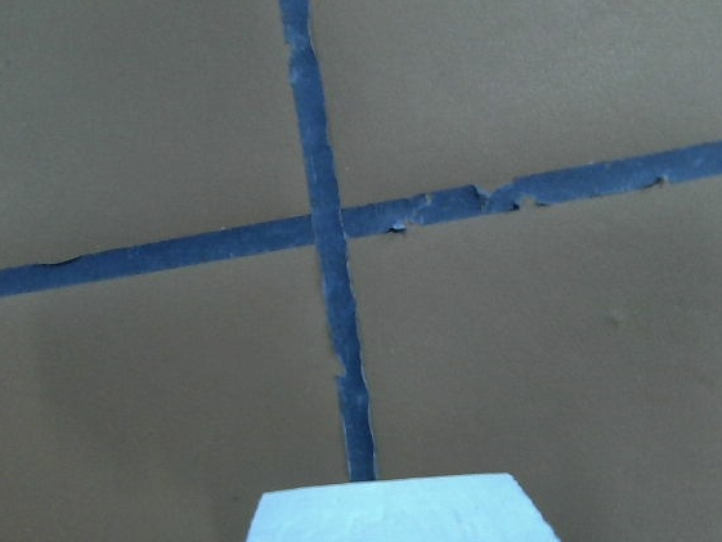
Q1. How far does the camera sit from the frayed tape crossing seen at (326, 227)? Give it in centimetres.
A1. 19.1 cm

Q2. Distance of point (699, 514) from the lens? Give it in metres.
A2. 0.169 m

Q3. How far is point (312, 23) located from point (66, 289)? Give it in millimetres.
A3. 123 mm

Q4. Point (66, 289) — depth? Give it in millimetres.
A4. 204 mm

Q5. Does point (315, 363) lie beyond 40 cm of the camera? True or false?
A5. false

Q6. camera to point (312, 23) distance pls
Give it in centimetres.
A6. 19.6 cm

